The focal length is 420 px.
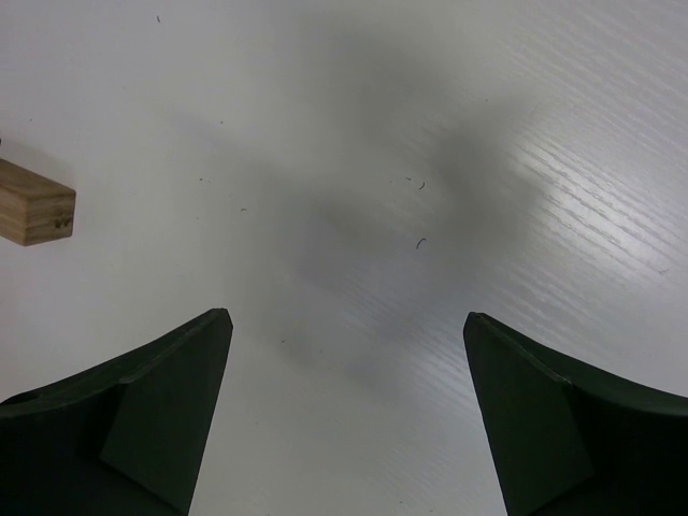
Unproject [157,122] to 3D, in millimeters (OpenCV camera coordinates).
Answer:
(-101, -73, 218)

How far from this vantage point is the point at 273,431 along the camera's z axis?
24.6 cm

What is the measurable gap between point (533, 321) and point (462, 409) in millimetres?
57

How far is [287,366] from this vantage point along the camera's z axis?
0.233m

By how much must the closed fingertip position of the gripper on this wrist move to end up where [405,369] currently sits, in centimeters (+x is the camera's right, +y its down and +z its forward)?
(3.0, 3.2, 6.5)

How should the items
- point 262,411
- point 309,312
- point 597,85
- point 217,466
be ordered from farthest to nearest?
point 217,466, point 262,411, point 309,312, point 597,85

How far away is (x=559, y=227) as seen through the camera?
0.586ft

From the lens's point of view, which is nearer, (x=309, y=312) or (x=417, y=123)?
(x=417, y=123)

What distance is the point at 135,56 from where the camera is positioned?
212 mm

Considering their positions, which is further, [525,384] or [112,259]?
[112,259]

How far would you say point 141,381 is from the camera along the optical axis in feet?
0.285

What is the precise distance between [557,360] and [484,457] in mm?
141

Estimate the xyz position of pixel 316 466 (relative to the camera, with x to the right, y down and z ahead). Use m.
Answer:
(-0.020, 0.118, 0.244)

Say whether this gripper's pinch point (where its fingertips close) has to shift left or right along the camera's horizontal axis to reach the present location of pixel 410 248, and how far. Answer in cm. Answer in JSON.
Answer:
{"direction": "right", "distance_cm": 3.0}

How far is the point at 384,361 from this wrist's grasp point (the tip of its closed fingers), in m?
0.076

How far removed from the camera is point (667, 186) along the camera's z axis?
165mm

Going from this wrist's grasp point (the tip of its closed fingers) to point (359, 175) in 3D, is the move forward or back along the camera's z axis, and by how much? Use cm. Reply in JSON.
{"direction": "forward", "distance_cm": 4.7}

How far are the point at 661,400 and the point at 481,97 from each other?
13.8 cm

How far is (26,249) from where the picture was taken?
26.4cm

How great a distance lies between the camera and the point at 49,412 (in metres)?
0.063

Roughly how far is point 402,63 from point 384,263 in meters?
0.089

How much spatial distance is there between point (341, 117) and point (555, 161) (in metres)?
0.094

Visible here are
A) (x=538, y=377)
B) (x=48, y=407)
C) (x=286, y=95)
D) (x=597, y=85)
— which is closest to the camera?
(x=48, y=407)

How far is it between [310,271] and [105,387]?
13.8 centimetres

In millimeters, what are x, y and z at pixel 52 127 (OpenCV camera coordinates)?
(-169, -77, 236)

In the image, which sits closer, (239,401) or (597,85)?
(597,85)

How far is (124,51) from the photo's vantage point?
21.3cm
